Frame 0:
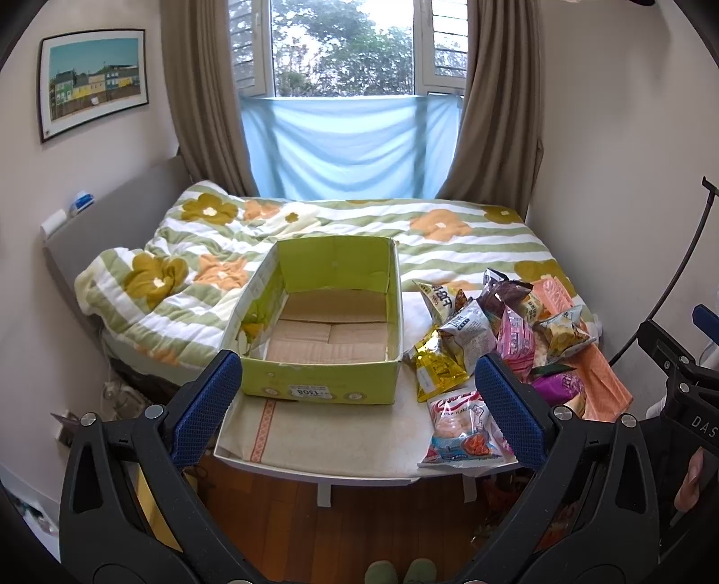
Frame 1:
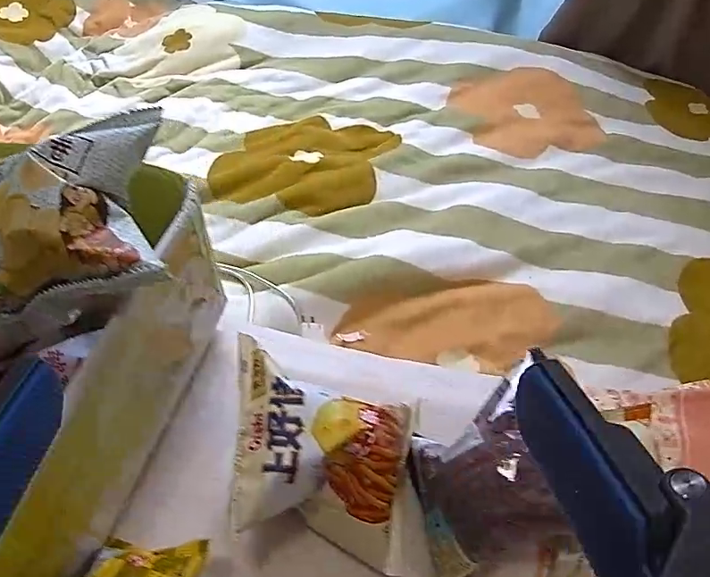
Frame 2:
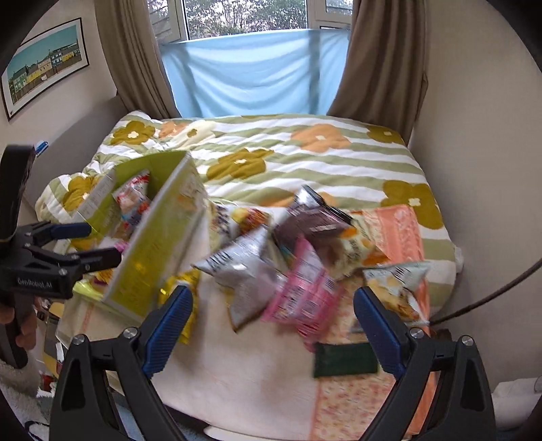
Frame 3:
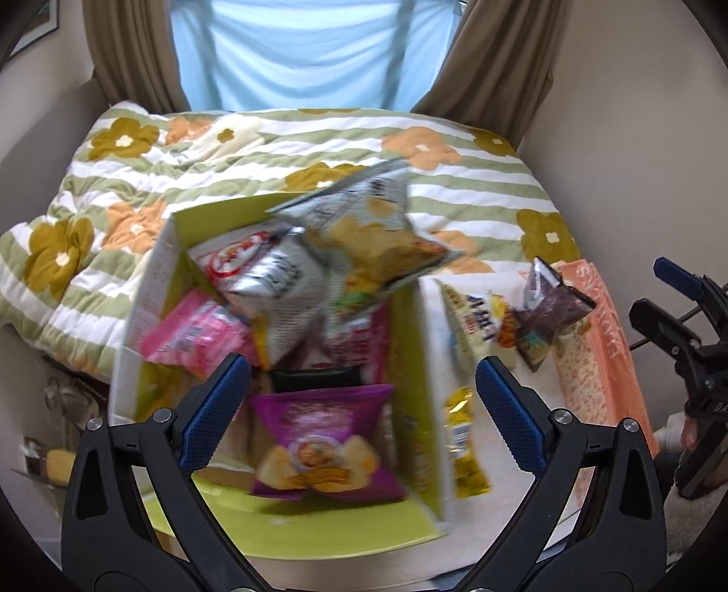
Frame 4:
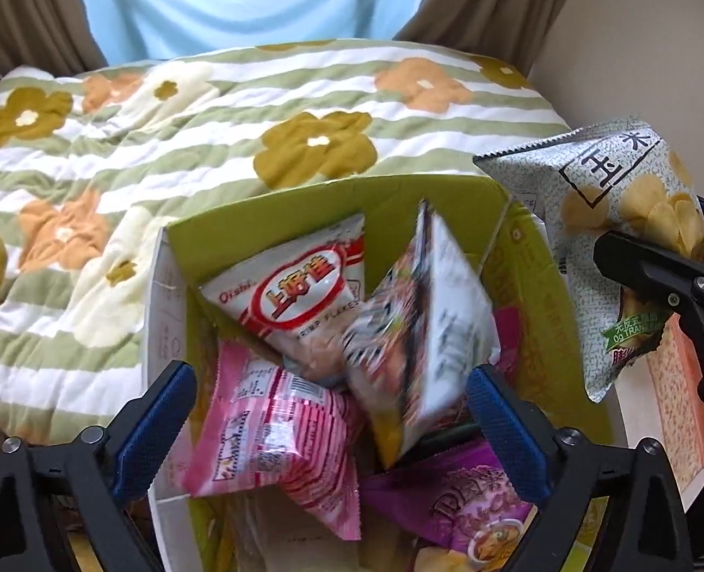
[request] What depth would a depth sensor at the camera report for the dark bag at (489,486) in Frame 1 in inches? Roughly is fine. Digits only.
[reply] 10
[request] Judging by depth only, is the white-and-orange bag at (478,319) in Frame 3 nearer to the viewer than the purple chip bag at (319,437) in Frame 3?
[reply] No
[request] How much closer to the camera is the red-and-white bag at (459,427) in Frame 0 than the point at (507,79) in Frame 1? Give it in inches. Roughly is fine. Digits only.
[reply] 26
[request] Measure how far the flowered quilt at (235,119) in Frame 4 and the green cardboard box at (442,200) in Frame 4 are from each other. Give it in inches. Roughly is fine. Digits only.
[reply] 25
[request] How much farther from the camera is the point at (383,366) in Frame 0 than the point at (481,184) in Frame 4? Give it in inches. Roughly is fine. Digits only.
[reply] 4
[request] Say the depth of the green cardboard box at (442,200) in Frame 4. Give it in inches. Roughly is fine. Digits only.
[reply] 9
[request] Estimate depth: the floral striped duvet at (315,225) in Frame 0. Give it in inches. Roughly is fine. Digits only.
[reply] 50
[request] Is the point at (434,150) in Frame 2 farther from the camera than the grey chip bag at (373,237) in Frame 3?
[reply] Yes
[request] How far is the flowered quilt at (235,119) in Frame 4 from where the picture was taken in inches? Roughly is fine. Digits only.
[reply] 26
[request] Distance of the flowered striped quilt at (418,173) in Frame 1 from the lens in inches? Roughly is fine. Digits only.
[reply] 32
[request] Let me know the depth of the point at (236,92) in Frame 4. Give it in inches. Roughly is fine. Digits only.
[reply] 28
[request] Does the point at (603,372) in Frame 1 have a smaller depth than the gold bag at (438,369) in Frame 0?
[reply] No
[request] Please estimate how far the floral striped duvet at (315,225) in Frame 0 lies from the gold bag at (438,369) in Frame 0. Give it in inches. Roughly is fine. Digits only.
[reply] 40
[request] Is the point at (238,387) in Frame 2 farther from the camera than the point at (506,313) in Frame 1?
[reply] No
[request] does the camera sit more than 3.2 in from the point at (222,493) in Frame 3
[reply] Yes
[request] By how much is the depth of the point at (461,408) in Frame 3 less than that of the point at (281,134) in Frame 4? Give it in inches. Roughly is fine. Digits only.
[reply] 16
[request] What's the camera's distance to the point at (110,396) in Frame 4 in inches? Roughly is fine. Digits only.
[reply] 15
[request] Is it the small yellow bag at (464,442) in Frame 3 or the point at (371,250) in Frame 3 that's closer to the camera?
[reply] point at (371,250) in Frame 3
